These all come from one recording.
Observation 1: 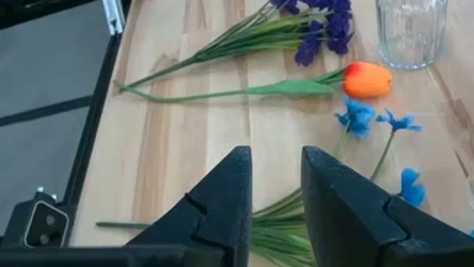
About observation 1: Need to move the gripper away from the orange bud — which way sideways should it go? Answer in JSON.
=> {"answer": "left"}
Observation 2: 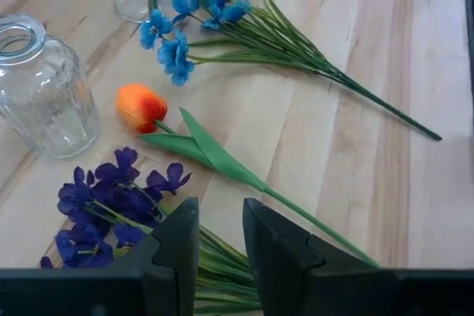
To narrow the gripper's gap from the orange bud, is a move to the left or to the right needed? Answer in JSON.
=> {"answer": "left"}
